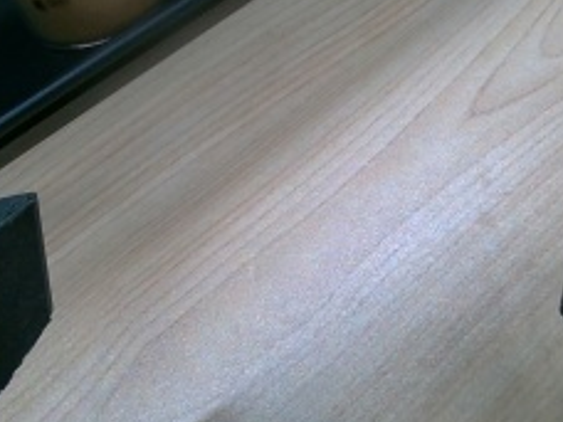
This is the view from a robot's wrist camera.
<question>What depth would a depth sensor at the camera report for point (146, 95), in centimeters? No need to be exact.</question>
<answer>24 cm</answer>
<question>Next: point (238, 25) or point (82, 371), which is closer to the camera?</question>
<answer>point (82, 371)</answer>
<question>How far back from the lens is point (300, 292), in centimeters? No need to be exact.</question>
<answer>17 cm</answer>
